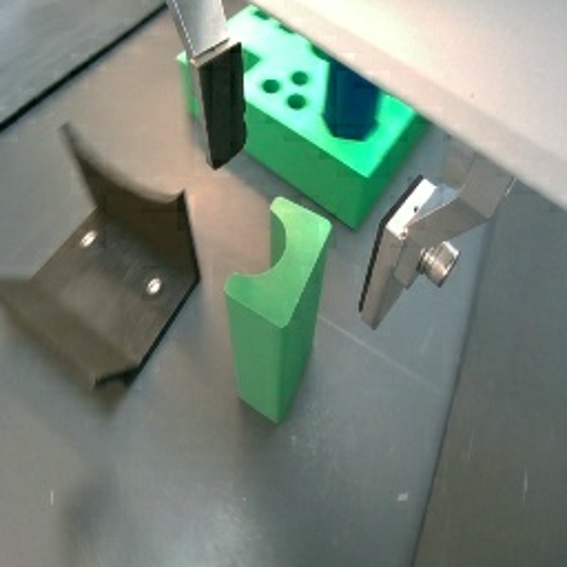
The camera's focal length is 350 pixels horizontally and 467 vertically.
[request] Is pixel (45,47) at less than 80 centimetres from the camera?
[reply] yes
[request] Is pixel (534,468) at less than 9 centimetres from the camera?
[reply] no
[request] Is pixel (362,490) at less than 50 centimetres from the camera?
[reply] yes
